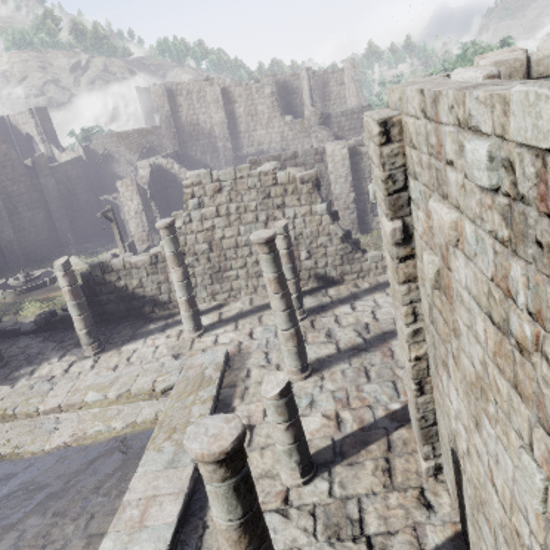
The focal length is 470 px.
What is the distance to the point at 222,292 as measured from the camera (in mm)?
18455

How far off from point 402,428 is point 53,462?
835cm

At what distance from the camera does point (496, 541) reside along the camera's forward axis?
5171 millimetres

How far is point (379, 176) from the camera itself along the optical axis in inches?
270

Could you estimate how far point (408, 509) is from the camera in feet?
26.6

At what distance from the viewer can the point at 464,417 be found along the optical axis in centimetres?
565

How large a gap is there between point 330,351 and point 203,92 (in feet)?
127

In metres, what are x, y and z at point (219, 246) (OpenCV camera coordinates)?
(-1.94, -1.08, 17.84)

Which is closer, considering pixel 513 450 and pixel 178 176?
pixel 513 450

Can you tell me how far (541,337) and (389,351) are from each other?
9911mm

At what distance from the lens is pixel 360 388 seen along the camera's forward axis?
455 inches

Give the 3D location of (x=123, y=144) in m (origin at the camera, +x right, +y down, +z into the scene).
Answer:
(-14.26, -12.63, 47.36)

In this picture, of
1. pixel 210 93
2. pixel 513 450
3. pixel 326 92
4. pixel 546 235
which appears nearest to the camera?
pixel 546 235

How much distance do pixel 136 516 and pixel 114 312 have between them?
1104cm

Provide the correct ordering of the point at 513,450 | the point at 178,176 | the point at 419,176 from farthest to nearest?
the point at 178,176 > the point at 419,176 > the point at 513,450

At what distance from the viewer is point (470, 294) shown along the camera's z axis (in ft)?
15.2

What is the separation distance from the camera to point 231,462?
4818mm

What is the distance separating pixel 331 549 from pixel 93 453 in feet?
22.1

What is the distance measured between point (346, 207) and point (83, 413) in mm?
19610

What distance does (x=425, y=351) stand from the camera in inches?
300

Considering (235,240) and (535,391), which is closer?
(535,391)

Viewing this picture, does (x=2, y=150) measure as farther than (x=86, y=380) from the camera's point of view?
Yes

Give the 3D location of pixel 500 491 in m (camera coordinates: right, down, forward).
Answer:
(2.35, 2.25, 4.70)
